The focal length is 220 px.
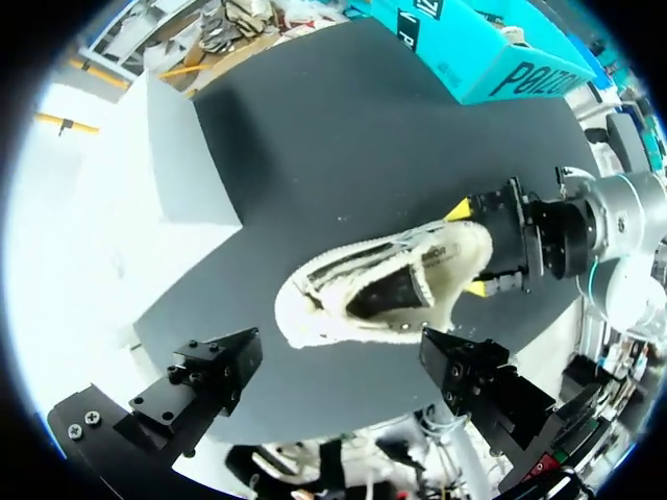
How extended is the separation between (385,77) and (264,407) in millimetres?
575

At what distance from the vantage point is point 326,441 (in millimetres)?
1034

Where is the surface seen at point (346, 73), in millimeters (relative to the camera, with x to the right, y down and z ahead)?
(5, -279, 246)

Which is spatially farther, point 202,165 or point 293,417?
point 293,417

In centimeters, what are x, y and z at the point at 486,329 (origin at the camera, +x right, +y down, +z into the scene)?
(21.4, 10.8, 26.7)

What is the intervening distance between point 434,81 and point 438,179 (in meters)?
0.175

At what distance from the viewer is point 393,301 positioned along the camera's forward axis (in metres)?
0.195

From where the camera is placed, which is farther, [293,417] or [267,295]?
[293,417]

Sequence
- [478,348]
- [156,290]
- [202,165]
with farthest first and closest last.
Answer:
[156,290], [202,165], [478,348]

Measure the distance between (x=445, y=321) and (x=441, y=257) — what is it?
8.9 centimetres

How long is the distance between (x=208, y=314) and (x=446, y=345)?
1.087ft

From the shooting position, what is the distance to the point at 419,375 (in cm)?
28.0

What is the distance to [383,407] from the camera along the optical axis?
0.289 meters

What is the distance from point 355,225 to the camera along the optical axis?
266 mm

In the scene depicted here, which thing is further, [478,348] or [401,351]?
[401,351]

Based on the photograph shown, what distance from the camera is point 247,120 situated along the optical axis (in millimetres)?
260

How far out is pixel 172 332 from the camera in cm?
30.2

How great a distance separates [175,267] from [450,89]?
474 millimetres

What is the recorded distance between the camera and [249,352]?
9.3cm

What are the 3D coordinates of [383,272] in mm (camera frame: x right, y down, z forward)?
(32, 12, 174)

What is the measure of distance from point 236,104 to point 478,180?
0.385 m

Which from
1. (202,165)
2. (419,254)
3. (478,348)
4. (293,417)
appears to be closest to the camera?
(478,348)

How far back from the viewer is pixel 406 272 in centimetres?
18.8
